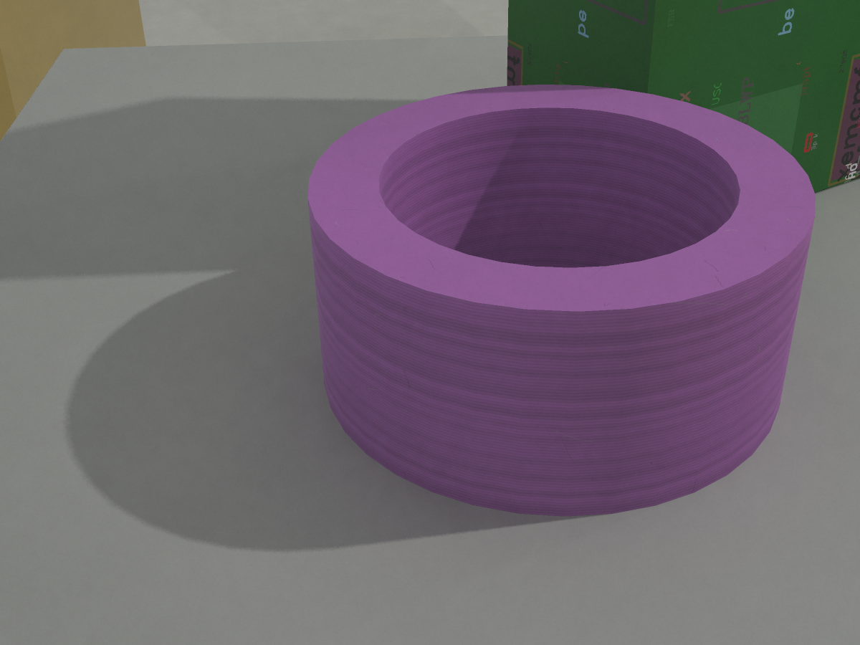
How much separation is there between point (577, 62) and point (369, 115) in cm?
10.6

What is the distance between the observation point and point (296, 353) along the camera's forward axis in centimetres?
27.3

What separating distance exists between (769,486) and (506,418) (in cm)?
5.9

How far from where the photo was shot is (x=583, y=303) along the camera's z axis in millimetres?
200

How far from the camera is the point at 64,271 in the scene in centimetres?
30.9

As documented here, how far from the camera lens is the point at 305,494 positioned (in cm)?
23.1

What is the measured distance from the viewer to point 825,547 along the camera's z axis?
216mm

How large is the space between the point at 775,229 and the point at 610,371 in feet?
0.152

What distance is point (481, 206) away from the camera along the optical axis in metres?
0.285

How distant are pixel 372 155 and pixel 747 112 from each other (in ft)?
0.371

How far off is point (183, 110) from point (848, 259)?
229 mm

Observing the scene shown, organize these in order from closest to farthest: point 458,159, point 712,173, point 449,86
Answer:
point 712,173 → point 458,159 → point 449,86

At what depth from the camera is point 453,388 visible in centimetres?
21.4

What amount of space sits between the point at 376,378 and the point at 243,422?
41 millimetres

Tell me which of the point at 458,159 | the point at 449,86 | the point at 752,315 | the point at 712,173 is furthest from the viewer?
the point at 449,86

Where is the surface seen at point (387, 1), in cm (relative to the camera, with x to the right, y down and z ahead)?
(-11.2, -84.7, 299.6)

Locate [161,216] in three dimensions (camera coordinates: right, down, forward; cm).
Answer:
(-7.9, -3.1, 33.4)

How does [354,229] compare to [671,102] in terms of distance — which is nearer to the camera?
[354,229]

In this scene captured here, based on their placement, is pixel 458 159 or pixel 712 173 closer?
pixel 712 173

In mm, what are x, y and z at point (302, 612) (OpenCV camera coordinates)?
(-23, 52, 205)

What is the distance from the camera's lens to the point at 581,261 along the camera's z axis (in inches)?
11.62

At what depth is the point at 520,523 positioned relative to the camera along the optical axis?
0.223 m

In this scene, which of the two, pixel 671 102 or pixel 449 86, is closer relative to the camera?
pixel 671 102
